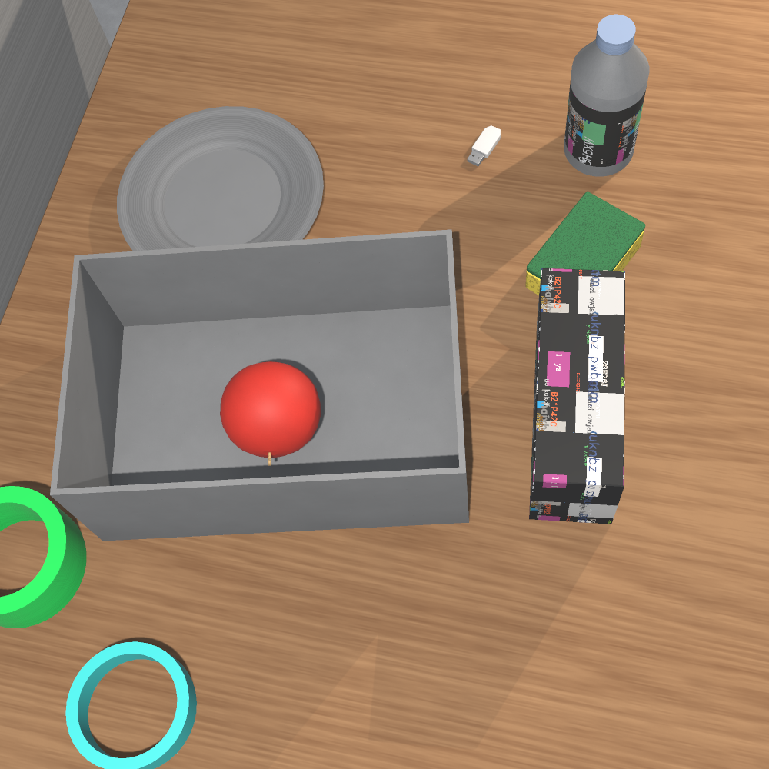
camera depth of pixel 261,117 (centimetres) = 105.3
the plug seen at 484,144 camera depth (centimetres) = 102.7
the plate seen at 220,182 distance from lens (centimetres) = 104.0
the box seen at 579,397 observed depth (centimetres) = 82.4
real distance pixel 11,473 to pixel 316,631 (centimetres) = 29.8
camera-to-pixel 446,371 distance (centimetres) = 94.2
depth to pixel 342,681 (centimetres) = 84.8
